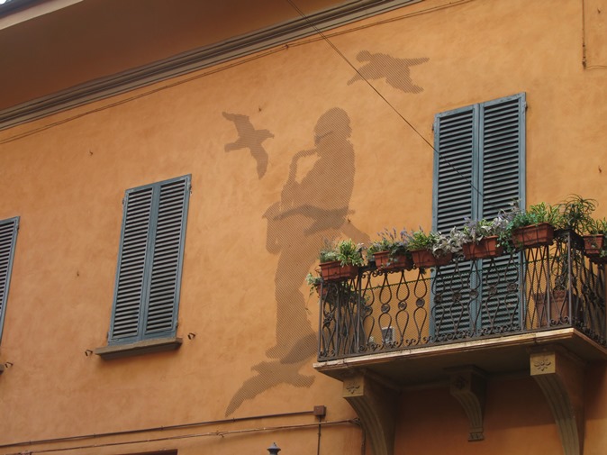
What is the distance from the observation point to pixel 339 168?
12930 mm

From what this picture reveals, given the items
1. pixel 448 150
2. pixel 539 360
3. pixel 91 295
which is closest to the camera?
pixel 539 360

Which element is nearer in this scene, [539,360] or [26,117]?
[539,360]

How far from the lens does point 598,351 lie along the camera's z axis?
34.0 ft

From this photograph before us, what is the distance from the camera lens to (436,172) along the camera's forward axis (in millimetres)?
12148

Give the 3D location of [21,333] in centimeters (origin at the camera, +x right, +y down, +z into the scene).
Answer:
(-336, 127, 1477)

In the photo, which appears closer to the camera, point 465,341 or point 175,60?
point 465,341

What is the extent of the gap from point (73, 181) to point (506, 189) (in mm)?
5996

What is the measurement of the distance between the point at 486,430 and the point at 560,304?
1439 mm

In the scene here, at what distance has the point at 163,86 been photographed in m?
14.9

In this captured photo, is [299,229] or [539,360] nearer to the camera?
[539,360]

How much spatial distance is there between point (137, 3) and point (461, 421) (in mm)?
6561

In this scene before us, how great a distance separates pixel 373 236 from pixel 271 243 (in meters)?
1.32

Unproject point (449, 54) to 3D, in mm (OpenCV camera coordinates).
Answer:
(1490, -1761, 12617)

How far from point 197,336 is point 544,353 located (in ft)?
14.4

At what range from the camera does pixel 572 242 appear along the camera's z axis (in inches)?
410

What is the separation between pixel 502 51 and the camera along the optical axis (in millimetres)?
12266

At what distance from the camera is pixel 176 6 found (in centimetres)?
1449

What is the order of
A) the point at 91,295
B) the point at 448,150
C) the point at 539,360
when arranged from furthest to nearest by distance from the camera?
the point at 91,295 → the point at 448,150 → the point at 539,360

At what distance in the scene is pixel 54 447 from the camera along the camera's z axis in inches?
543

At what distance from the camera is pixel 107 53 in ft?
50.3

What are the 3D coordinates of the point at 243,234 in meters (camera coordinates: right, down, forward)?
(-0.65, 0.08, 13.44)

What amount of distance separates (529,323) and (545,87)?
2525mm
